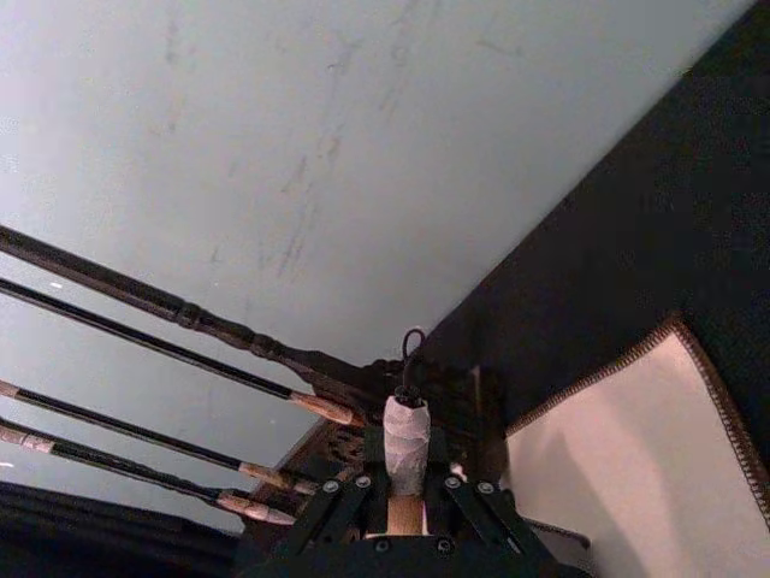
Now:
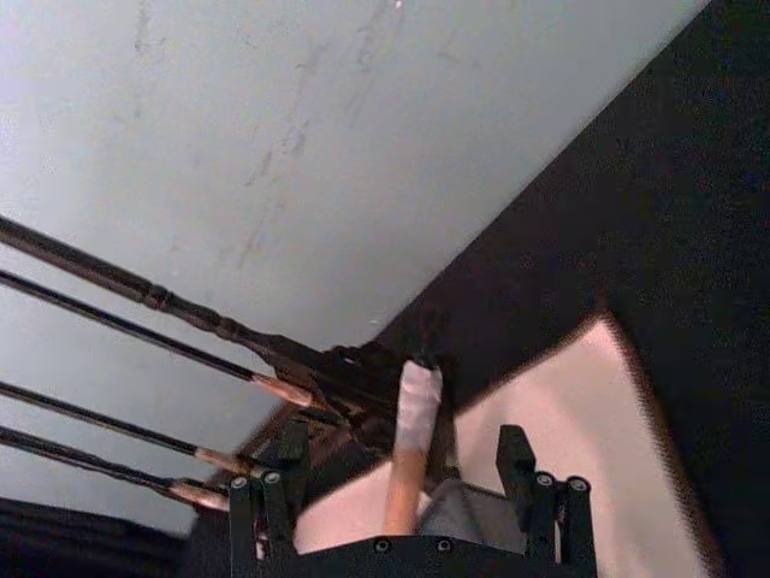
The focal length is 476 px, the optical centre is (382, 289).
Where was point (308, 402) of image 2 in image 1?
[348, 420]
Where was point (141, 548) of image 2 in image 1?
[196, 547]
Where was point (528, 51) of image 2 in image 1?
[579, 32]
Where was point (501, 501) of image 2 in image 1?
[565, 538]
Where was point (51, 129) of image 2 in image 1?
[90, 146]
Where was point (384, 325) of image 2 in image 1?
[428, 331]
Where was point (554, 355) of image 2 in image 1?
[617, 371]
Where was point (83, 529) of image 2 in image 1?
[142, 527]
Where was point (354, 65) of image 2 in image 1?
[388, 62]
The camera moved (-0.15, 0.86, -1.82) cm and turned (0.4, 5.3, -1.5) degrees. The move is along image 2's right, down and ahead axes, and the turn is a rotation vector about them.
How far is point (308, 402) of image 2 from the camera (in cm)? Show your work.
Match in image 1: (348, 420)
Lens distortion: small
Without the rotation = (348, 420) rotated by (-0.4, -5.3, 1.5) degrees = (300, 424)
Disparity in y = 424 - 402 = 22 px
Pixels from centre = 424 - 289 = 135 px
Depth = (focal length * move down - pixels from centre * move ahead) / disparity = (476 * 0.86 - 135 * (-1.82)) / 22 = (409.36 - (-245.7)) / 22 = 655.06 / 22 = 29.8 cm
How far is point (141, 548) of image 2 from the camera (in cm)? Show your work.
Match in image 1: (196, 547)
Lens distortion: small
Without the rotation = (196, 547) rotated by (-0.4, -5.3, 1.5) degrees = (135, 557)
Disparity in y = 557 - 548 = 9 px, too small to triangulate
Estimated depth ~ 97.5 cm
